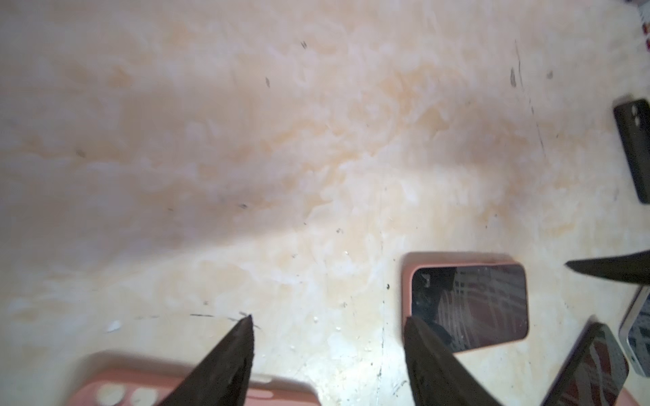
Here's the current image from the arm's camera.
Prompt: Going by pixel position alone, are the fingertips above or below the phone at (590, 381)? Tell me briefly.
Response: In the picture, the fingertips are above the phone at (590, 381).

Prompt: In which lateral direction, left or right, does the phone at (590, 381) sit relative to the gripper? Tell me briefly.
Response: Confirmed: right.

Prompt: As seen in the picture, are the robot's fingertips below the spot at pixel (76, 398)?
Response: No.

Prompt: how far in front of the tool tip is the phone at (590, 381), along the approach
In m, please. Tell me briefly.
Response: 0.080 m forward.

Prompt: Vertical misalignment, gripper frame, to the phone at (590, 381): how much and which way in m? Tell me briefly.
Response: 0.201 m down.

